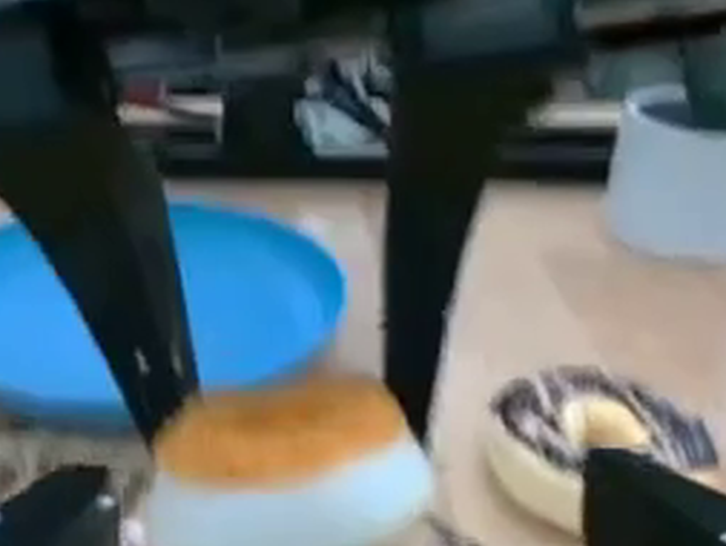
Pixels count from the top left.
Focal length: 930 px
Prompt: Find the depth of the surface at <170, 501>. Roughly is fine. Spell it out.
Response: Thirteen centimetres.

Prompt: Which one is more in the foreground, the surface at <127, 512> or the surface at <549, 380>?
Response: The surface at <127, 512>.

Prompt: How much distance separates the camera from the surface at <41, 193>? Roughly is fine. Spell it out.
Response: Fourteen centimetres.

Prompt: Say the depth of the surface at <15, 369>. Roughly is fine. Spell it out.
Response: Thirty-nine centimetres.

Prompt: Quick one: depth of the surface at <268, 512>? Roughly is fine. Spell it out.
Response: Thirteen centimetres.

